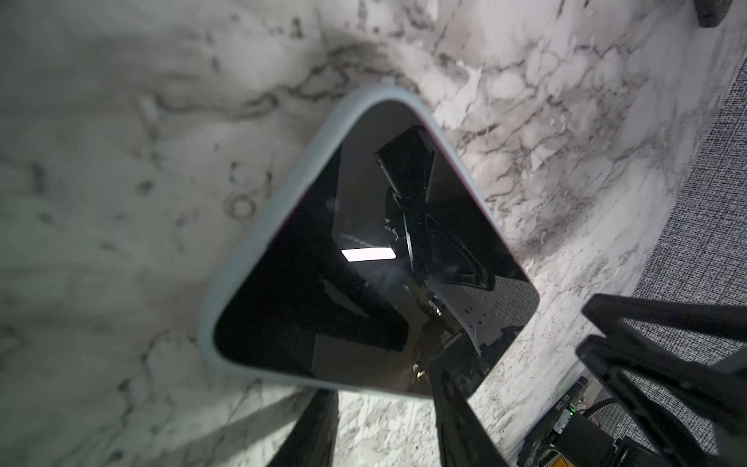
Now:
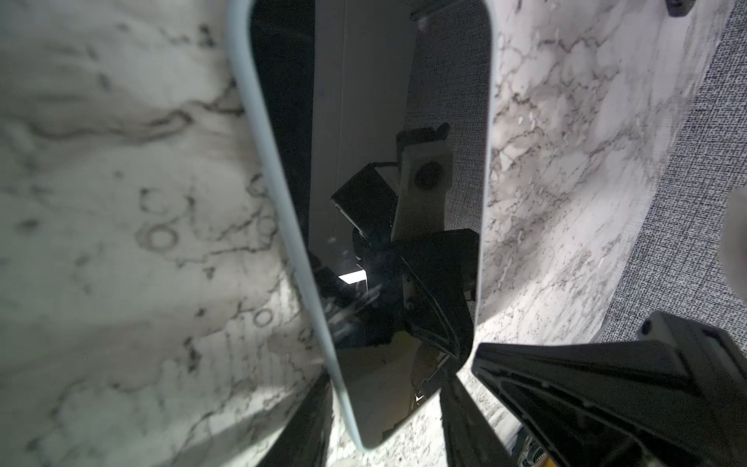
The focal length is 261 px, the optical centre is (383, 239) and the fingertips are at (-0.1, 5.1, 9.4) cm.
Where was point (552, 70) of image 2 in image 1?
[585, 75]
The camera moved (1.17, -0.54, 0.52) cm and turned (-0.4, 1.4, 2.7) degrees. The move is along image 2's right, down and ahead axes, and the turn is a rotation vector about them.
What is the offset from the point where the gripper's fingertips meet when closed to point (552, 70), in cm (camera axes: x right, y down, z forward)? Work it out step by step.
Same point in image 1: (585, 75)
Lens distortion: small
Without the rotation = (585, 75) rotated by (0.4, -1.4, -2.7) degrees = (568, 66)
Shift in x = 568 - 552 = 16 px
Pixels from centre = 568 - 383 = 185 px
Depth = (focal length * move right - pixels from centre * move ahead) / shift = (261 * 1.17 - 185 * 0.52) / 16 = (305.37 - 96.2) / 16 = 209.17 / 16 = 13.1 cm
Right of the camera: about 8.5 cm
Down from the camera: about -7.9 cm
Offset = (right, down, depth) - fingertips = (8.5, -7.9, 13.1) - (-0.1, 5.1, 9.4) = (8.6, -13.0, 3.7) cm
Is that point where the fingertips would close? no
